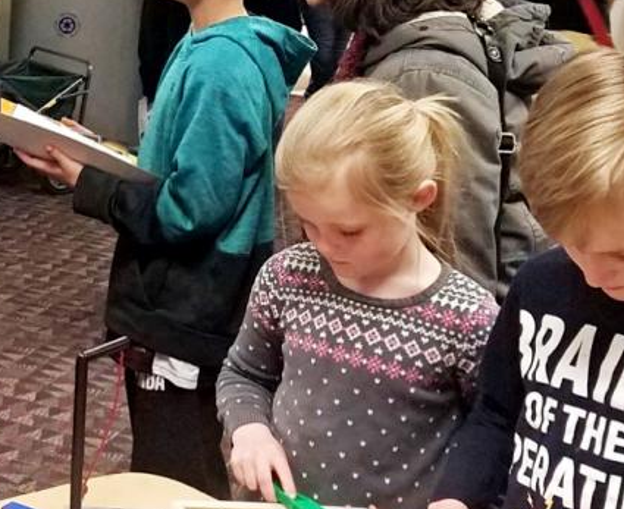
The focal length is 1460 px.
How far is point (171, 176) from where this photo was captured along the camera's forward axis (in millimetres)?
2192

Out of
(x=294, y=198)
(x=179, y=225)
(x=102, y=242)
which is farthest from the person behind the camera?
(x=102, y=242)

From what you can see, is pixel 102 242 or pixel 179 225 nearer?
pixel 179 225

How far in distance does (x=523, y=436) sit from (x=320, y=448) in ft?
1.19

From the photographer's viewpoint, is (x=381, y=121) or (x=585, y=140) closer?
(x=585, y=140)

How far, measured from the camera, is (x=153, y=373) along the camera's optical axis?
230 cm

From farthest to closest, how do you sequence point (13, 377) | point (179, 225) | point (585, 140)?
point (13, 377) > point (179, 225) > point (585, 140)

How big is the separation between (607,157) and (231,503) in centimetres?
58

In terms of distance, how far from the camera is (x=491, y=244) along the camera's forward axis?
6.94ft

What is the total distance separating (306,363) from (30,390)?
6.72ft

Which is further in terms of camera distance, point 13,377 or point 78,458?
point 13,377

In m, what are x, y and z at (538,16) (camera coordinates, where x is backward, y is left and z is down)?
(-2.29, -0.36, -0.37)

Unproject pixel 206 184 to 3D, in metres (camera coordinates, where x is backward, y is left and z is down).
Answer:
(-2.18, 0.16, -0.11)

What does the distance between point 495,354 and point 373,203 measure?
27 cm

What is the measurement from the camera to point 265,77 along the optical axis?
7.46ft

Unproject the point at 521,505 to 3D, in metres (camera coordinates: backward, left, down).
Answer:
(-1.51, -0.21, 0.26)

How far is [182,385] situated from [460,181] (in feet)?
1.88

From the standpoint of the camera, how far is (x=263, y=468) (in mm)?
1684

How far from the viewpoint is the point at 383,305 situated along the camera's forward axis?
182cm

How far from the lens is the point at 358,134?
5.82ft

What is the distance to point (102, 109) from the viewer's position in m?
6.36

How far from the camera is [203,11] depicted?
7.68 ft

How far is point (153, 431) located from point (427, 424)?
2.19ft
